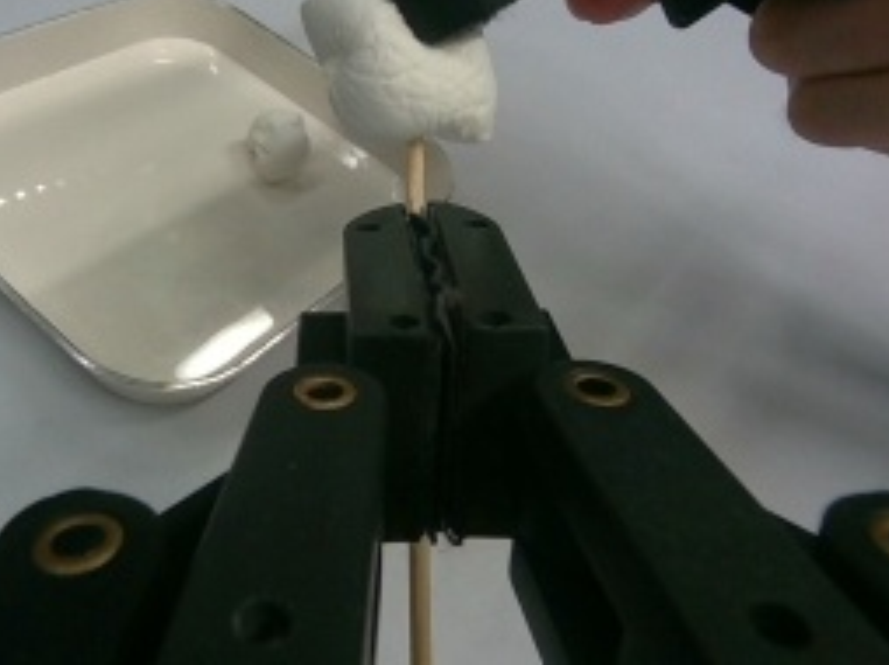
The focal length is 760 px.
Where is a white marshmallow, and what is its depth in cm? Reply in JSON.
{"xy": [411, 89], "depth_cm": 8.9}
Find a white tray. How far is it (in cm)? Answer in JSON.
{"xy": [57, 134], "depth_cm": 25.8}
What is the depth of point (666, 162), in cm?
33.9
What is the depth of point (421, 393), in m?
0.08
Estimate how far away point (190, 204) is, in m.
0.25
